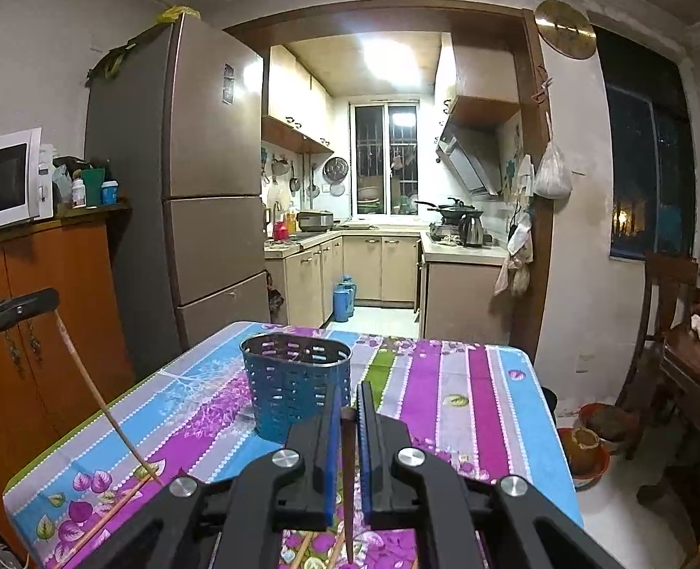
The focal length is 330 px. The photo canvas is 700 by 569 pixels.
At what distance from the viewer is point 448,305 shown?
1.775 metres

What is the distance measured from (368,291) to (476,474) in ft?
9.986

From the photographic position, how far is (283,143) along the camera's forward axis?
2.805 metres

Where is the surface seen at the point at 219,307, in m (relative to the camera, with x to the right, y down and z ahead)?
(-0.488, 0.079, 1.171)

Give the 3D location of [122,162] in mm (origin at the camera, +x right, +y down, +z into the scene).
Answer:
(-818, -466, 929)

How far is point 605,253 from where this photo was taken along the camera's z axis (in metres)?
1.256

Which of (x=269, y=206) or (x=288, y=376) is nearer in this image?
(x=288, y=376)

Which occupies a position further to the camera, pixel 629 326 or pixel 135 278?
pixel 629 326

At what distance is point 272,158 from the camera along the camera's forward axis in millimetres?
2803

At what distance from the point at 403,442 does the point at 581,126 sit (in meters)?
1.713

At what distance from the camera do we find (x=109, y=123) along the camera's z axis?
919mm

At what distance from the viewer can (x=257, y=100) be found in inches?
50.50

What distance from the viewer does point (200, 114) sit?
3.143ft

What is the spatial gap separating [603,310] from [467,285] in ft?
2.560

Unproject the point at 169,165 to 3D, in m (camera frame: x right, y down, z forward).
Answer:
(-0.559, -0.383, 0.875)

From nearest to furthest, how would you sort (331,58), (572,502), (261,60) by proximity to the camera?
(572,502)
(261,60)
(331,58)

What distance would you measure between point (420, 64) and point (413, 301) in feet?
7.566

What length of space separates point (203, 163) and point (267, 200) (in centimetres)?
174.1

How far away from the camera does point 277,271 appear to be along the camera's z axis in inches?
75.74

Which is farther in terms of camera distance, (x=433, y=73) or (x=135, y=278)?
(x=433, y=73)

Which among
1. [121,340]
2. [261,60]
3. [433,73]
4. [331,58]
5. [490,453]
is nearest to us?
[490,453]

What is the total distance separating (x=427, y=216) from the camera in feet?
11.546

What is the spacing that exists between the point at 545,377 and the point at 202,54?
2104mm
